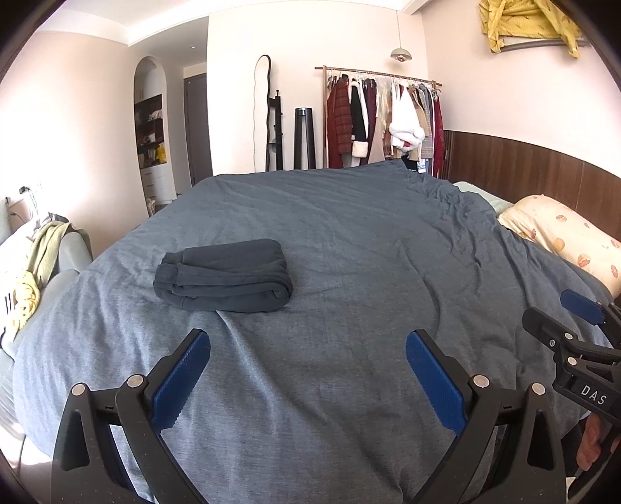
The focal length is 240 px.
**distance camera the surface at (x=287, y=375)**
0.267 meters

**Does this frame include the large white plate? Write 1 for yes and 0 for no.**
0

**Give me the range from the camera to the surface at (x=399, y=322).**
0.369 meters

